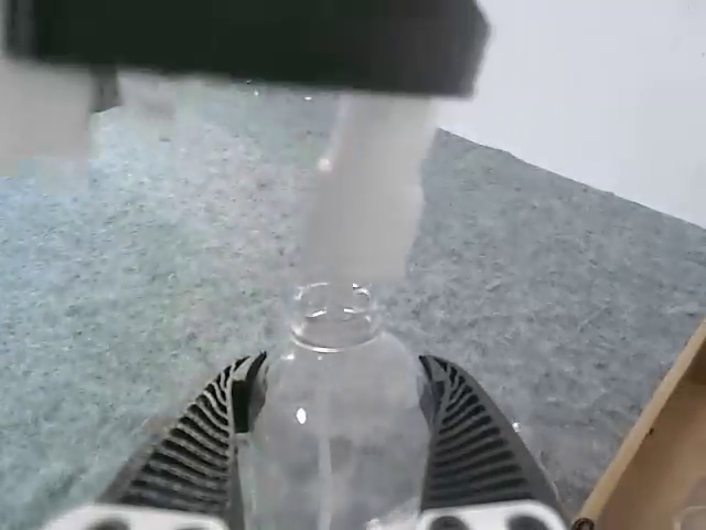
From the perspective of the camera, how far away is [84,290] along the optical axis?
31.3cm

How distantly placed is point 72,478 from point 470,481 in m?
0.213

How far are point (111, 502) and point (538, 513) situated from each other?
6.4 centimetres

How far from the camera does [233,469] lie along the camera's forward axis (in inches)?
3.43

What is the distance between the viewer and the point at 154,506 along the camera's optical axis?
7.6 centimetres

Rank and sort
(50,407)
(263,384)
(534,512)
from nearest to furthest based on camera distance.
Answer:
(534,512) → (263,384) → (50,407)

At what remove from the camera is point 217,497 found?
0.081 m

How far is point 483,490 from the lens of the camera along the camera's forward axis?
0.269 feet

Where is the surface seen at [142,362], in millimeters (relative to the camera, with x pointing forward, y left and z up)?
(272, 120, -53)

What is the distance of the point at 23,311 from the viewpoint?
0.300 meters

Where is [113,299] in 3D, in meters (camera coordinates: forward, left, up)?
(0.308, 0.154, -0.021)

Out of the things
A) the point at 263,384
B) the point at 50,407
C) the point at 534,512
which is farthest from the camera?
the point at 50,407

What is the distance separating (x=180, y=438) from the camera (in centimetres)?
9.1

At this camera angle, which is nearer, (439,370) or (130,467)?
(130,467)

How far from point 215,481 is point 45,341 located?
25.3 cm

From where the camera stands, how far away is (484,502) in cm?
7.9

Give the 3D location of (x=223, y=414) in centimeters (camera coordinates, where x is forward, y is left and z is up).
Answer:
(10.0, 2.8, -3.0)

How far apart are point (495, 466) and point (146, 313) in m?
0.261

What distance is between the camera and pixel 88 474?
0.225 m

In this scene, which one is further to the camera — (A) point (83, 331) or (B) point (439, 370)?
(A) point (83, 331)

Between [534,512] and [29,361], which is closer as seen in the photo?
[534,512]

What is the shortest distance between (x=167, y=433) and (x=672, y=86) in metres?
0.427

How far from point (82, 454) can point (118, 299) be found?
0.337 ft
